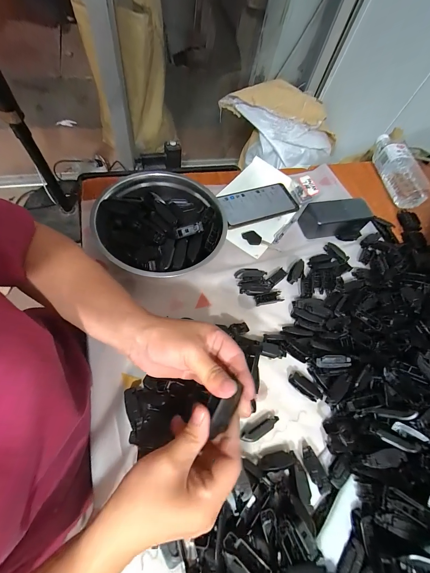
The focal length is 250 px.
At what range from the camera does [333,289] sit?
0.44 m

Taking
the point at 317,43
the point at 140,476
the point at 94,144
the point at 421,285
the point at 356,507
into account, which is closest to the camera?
the point at 140,476

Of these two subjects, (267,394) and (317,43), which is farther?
(317,43)

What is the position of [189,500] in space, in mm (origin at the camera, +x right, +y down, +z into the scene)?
(-18, 153, 178)

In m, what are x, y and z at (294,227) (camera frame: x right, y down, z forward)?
(0.157, -0.116, 0.495)

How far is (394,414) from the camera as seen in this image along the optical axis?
31.6 cm

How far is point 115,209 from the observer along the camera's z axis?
0.38m

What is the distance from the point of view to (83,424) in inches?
11.25

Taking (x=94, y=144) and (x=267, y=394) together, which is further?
(x=94, y=144)

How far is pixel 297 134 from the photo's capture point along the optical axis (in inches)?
37.84

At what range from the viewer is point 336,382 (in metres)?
0.35

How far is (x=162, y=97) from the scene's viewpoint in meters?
1.03

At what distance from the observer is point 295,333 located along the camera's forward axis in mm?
388

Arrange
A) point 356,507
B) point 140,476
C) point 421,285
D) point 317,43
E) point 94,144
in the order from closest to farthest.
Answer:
1. point 140,476
2. point 356,507
3. point 421,285
4. point 317,43
5. point 94,144

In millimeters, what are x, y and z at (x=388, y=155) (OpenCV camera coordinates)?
(402, -302, 578)

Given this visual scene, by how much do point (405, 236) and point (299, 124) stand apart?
66.0 cm

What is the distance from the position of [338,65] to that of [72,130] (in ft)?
4.18

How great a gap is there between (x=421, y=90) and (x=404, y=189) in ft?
1.33

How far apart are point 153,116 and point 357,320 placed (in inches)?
45.33

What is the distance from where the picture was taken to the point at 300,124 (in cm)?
94.2

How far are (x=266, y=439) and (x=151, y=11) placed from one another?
1.32 m

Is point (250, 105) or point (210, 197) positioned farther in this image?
point (250, 105)

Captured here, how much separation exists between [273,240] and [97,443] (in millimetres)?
411
